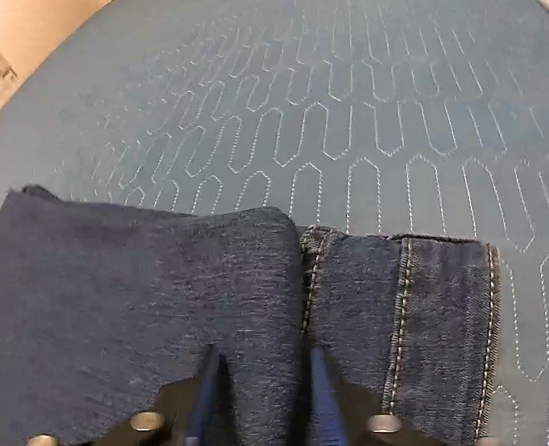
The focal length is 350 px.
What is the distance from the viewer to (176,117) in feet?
1.131

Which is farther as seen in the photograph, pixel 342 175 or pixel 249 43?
pixel 249 43

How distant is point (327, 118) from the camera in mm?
273

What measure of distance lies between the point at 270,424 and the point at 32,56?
8.459 ft

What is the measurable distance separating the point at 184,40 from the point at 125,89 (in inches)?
4.92

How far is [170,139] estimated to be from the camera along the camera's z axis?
12.75 inches

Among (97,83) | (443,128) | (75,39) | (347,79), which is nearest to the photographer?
(443,128)

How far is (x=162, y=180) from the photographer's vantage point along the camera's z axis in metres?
0.291

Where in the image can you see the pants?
(128, 302)

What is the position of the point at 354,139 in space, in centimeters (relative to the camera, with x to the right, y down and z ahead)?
(5.8, -6.2, 25.1)

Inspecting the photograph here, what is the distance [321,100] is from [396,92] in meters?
0.064

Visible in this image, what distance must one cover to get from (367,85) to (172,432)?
0.959 ft

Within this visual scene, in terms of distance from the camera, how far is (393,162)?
0.750 feet

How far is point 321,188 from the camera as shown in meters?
0.232

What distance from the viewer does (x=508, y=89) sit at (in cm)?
24.1

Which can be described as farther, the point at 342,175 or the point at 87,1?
the point at 87,1

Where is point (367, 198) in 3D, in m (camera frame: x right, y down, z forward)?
(0.058, -0.016, 0.217)

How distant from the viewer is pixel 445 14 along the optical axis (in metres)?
0.340
